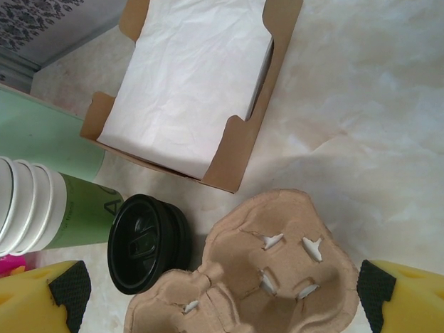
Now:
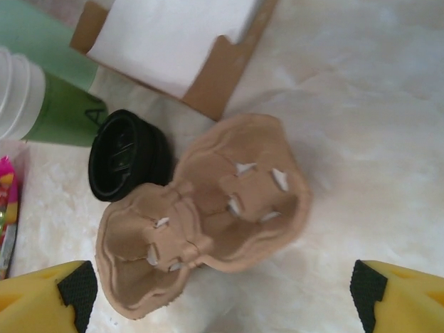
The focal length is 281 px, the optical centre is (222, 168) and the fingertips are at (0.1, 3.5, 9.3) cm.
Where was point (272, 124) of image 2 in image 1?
[299, 199]
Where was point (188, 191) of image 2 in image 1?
[218, 274]
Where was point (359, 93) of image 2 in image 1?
[377, 154]
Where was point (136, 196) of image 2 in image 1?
[162, 285]
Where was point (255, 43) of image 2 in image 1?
[263, 115]
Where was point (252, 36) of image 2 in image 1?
[260, 109]
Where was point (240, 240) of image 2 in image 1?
[283, 322]
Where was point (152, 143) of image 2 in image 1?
[173, 225]
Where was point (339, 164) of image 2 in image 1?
[372, 226]
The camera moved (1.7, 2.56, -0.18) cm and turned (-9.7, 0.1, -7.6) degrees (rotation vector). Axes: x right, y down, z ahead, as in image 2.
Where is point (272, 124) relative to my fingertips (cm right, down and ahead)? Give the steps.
Same point in image 1: (299, 199)
Lens distortion: small
With the camera's turn undone = (299, 199) rotated by (9.7, -0.1, 7.6) degrees = (296, 161)
Shift in y = 161 - 124 = 37 px
Pixels from centre = 161 - 168 = -7 px
Depth = (focal length * move down - pixels from centre * move ahead) / shift = (281 * 2.56 - (-7) * (-0.18)) / 37 = (719.36 - 1.26) / 37 = 718.1 / 37 = 19.4 cm
Right of the camera = (x - centre x) * depth / focal length = (272 - 222) * 19.4 / 281 = 3.5 cm
Down from the camera = (y - centre y) * depth / focal length = (124 - 168) * 19.4 / 281 = -3.0 cm
Offset = (right, down, depth) - fingertips = (3.5, -3.0, 19.4) - (0.1, 3.5, 9.3) = (3.4, -6.5, 10.1) cm
Between the fingers? no
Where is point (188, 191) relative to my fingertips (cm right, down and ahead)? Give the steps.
Same point in image 1: (218, 274)
Lens distortion: small
With the camera's turn undone = (218, 274) rotated by (9.7, -0.1, 7.6) degrees = (207, 221)
Shift in y = 221 - 191 = 30 px
Pixels from centre = 221 - 168 = 53 px
Depth = (focal length * move down - pixels from centre * move ahead) / shift = (281 * 2.56 - 53 * (-0.18)) / 30 = (719.36 - (-9.54)) / 30 = 728.9 / 30 = 24.3 cm
Right of the camera = (x - centre x) * depth / focal length = (188 - 222) * 24.3 / 281 = -2.9 cm
Down from the camera = (y - centre y) * depth / focal length = (191 - 168) * 24.3 / 281 = 2.0 cm
Offset = (right, down, depth) - fingertips = (-2.9, 2.0, 24.3) - (0.1, 3.5, 9.3) = (-3.0, -1.5, 15.0) cm
Between the fingers? no
